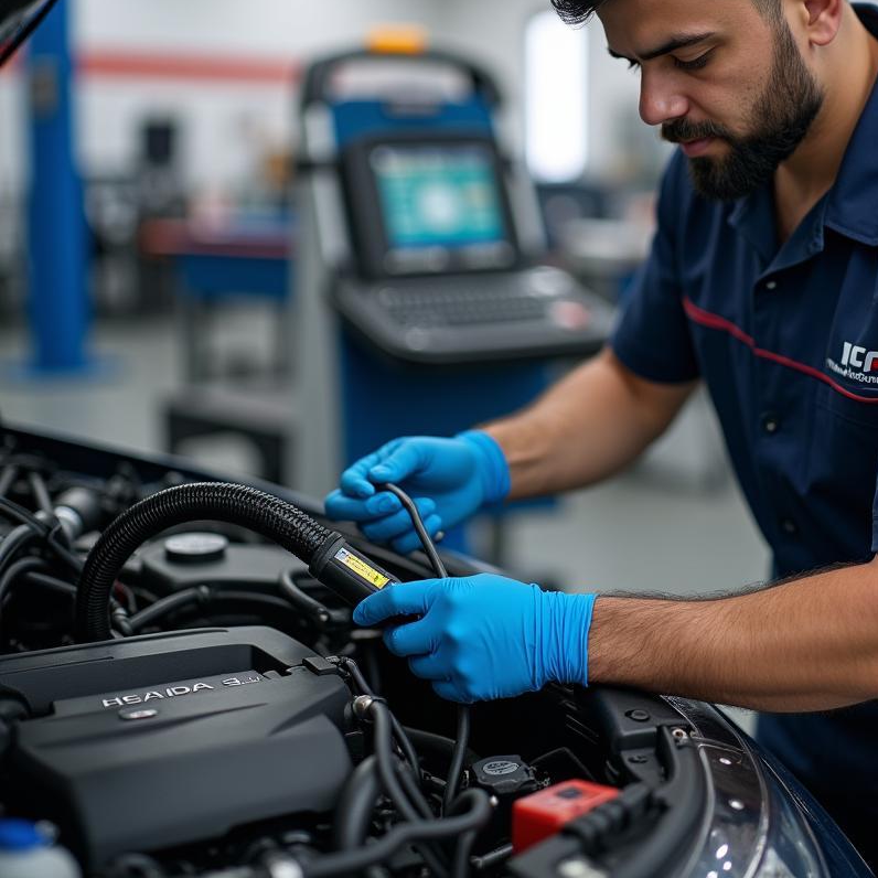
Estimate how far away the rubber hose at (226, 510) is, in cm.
93.8
